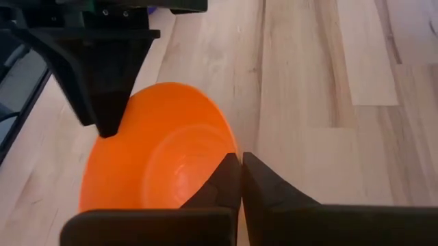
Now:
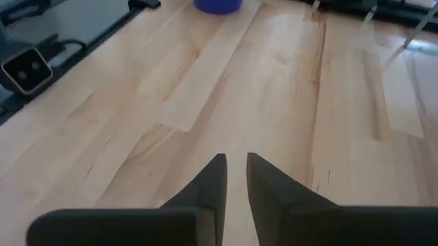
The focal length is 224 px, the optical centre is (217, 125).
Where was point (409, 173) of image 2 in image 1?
[378, 162]
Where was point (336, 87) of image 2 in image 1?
[282, 67]
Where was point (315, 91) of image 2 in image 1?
[257, 83]
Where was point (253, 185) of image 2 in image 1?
on the gripper
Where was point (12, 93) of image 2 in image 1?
out of view
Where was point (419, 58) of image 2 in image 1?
out of view
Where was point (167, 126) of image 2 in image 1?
hidden
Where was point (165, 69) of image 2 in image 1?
hidden
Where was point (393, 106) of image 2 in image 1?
[357, 69]
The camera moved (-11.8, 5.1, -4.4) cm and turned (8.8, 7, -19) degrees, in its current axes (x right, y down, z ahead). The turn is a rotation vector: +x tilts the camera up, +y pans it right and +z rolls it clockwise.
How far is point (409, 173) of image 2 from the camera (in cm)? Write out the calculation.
Same point in image 1: (378, 162)
Lens distortion: small
Without the rotation = (378, 162) rotated by (-8.8, -7, 19) degrees = (322, 240)
Disparity in x = 322 - 409 = -87 px
Pixels from centre = 322 - 217 = 105 px
Depth = (focal length * move right - pixels from centre * move ahead) / disparity = (224 * (-11.8) - 105 * (-4.4)) / (-87) = (-2643.2 - (-462)) / (-87) = -2181.2 / (-87) = 25.1 cm
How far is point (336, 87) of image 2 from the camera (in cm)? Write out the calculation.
Same point in image 1: (282, 67)
Lens distortion: small
Without the rotation = (282, 67) rotated by (-8.8, -7, 19) degrees = (262, 122)
Disparity in x = 262 - 336 = -74 px
Pixels from centre = 262 - 217 = 45 px
Depth = (focal length * move right - pixels from centre * move ahead) / disparity = (224 * (-11.8) - 45 * (-4.4)) / (-74) = (-2643.2 - (-198)) / (-74) = -2445.2 / (-74) = 33.0 cm
